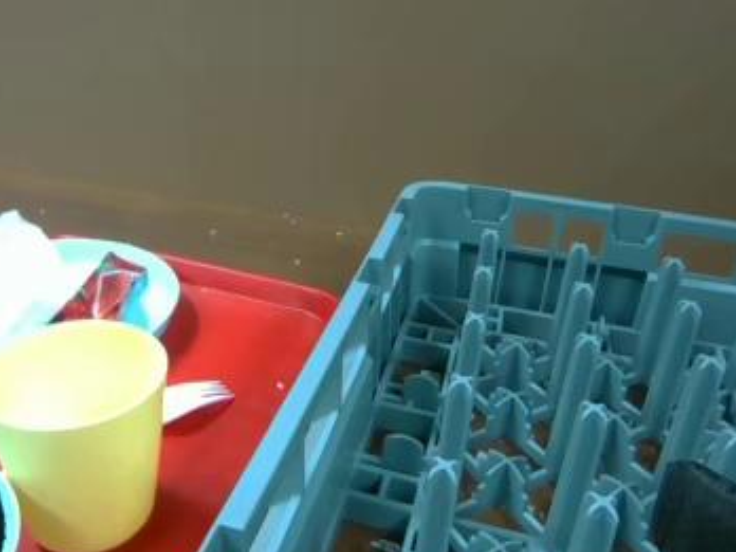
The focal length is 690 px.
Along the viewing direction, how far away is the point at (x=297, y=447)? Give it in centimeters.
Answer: 24.6 cm
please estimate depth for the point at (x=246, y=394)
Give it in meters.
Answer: 0.410 m
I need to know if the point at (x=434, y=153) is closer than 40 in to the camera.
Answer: yes
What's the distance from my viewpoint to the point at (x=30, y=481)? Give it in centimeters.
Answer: 26.8 cm
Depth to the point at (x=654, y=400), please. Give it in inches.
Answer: 15.6 in
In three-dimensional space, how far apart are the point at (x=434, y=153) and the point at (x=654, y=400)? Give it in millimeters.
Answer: 294 mm
